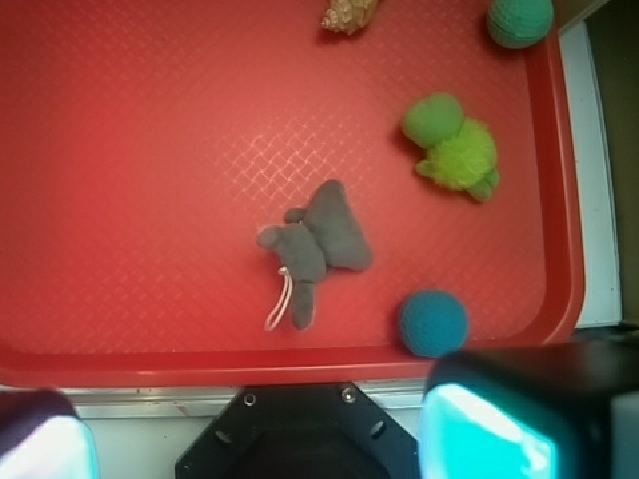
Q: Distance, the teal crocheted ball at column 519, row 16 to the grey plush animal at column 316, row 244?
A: It comes to 19.7 cm.
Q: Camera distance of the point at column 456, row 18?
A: Approximately 31.2 cm.
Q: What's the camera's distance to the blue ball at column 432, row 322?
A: About 27.6 cm from the camera.
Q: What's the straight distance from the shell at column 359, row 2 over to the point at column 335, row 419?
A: Looks like 26.3 cm.
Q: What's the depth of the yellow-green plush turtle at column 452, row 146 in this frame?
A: It's 27.7 cm away.
